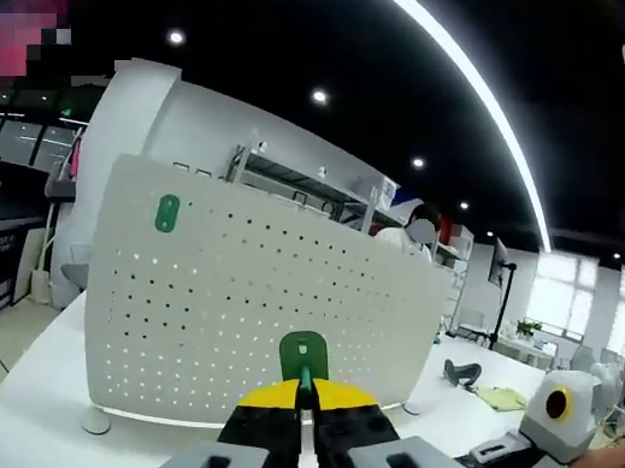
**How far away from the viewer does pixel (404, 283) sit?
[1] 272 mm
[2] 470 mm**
[2] 470 mm

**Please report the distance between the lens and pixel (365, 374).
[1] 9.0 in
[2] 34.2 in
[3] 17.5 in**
[3] 17.5 in

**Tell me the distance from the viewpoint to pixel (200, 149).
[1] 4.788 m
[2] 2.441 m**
[2] 2.441 m

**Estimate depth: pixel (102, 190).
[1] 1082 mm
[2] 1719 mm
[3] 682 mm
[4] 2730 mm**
[2] 1719 mm

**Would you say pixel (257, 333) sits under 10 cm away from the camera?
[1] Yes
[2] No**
[2] No

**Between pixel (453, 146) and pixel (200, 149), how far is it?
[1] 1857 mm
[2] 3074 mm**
[2] 3074 mm

